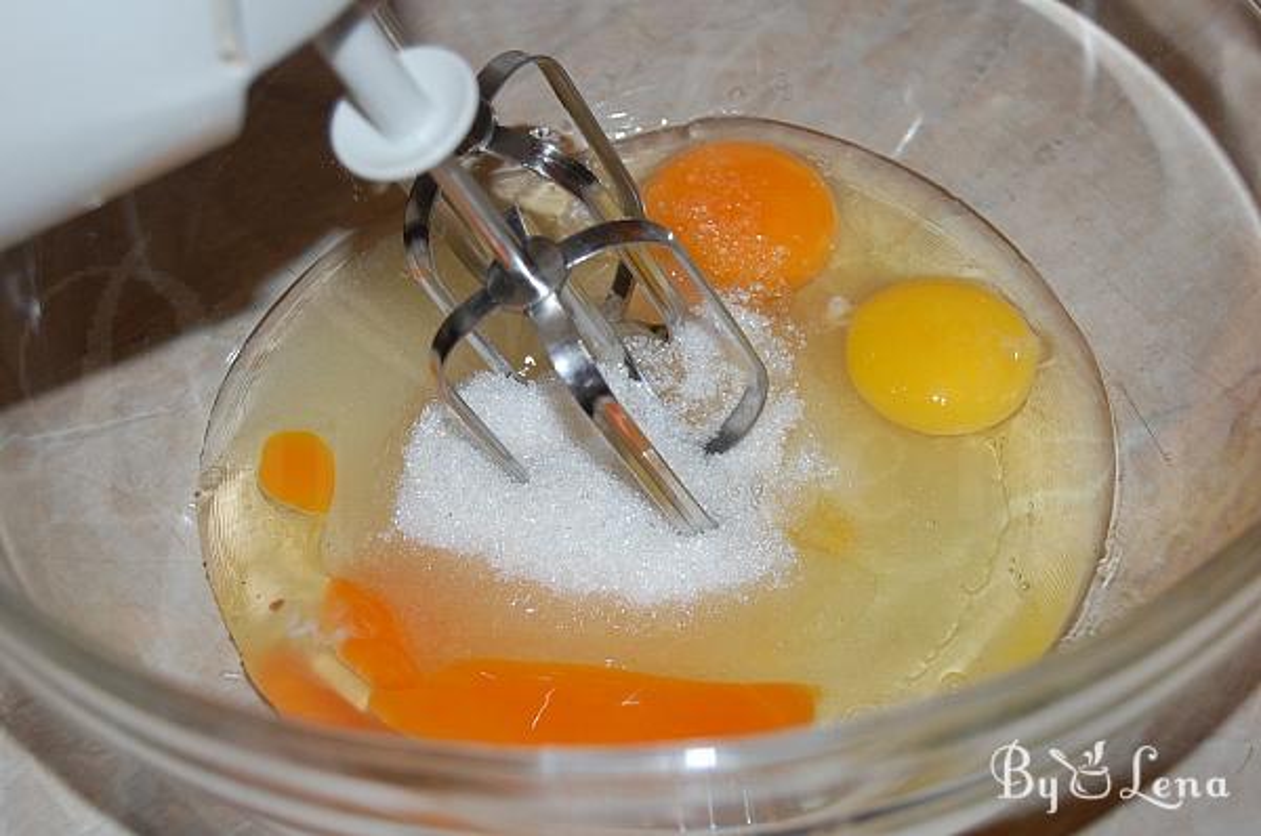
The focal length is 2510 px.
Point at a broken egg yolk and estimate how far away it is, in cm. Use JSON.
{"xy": [539, 692], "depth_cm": 47.6}
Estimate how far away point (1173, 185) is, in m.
0.532
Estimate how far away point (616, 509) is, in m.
0.502
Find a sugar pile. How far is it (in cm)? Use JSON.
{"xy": [593, 484], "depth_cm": 50.5}
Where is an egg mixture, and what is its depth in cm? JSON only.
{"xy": [730, 637], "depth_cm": 49.4}
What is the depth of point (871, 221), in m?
0.565
